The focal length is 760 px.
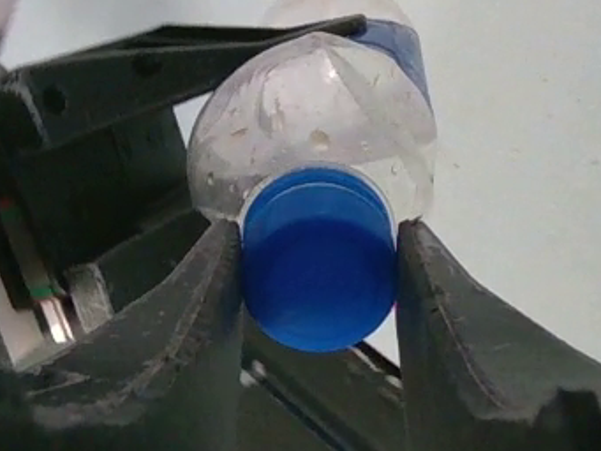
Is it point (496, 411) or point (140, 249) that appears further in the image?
point (140, 249)

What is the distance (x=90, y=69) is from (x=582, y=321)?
29.5 cm

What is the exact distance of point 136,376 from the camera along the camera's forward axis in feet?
0.27

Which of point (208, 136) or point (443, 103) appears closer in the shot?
point (208, 136)

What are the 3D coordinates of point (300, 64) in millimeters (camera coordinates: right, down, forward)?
(0, -41, 188)

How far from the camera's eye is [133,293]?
209 mm

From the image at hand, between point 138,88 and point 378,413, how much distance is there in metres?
0.31

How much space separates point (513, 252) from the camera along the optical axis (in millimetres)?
416

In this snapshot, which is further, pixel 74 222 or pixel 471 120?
pixel 471 120

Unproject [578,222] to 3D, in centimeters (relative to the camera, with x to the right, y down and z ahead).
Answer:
(14.6, -0.2, 39.5)

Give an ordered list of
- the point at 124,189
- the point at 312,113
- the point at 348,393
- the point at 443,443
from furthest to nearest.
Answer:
the point at 348,393, the point at 124,189, the point at 312,113, the point at 443,443

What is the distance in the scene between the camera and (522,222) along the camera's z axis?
41.3 cm

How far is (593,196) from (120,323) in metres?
0.34

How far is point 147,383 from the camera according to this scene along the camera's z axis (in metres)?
0.08

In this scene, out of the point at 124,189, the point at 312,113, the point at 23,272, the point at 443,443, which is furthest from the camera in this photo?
the point at 124,189

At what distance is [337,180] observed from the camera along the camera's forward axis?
0.14 metres

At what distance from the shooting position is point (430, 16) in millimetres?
445

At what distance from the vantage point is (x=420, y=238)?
0.436 feet

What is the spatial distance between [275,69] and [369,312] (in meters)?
0.08

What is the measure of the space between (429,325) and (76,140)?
145 millimetres

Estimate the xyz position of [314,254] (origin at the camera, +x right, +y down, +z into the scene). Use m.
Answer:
(0.003, 0.005, 0.133)

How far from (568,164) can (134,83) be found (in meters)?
0.27

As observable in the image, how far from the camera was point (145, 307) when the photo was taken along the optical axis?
0.10 m
